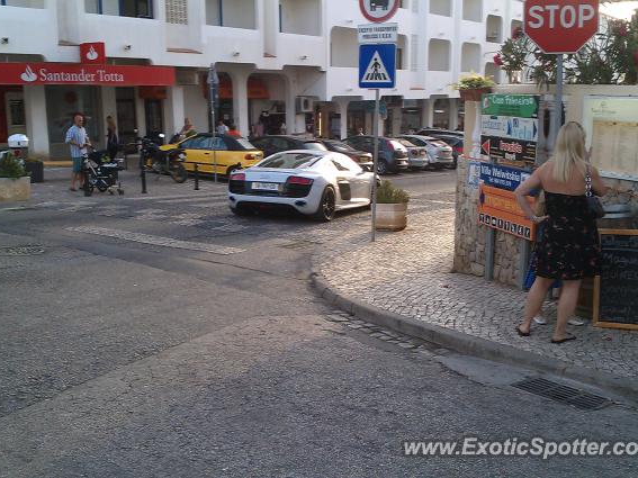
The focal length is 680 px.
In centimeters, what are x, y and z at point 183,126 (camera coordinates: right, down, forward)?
(-528, -440, 2652)

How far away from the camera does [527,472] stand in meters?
3.90

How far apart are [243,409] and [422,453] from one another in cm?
127

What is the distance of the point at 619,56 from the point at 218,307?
488 centimetres

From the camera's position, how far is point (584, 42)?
6.12m

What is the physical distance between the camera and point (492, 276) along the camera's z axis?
807 cm

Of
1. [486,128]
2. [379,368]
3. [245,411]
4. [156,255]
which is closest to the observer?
[245,411]

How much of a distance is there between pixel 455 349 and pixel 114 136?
18.0 metres

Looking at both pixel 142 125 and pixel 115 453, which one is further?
pixel 142 125

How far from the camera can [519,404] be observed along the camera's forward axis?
16.0 feet

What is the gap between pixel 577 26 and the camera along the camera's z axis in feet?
20.0

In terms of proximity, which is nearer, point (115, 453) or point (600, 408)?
point (115, 453)

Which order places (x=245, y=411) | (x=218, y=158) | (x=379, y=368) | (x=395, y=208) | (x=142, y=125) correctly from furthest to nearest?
(x=142, y=125) > (x=218, y=158) > (x=395, y=208) > (x=379, y=368) > (x=245, y=411)

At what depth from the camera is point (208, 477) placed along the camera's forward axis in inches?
148

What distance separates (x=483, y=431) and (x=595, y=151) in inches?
137

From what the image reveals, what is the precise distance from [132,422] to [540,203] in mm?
4205

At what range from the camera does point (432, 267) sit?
9098 millimetres

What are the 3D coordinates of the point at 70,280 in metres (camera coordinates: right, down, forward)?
(-3.00, 0.50, 8.18)

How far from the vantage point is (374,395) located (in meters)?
4.97

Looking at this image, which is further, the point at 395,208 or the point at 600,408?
the point at 395,208

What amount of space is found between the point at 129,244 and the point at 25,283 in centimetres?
272

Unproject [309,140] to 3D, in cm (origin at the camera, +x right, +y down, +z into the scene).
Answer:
(-31, -343, 2353)

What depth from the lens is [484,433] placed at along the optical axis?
437cm
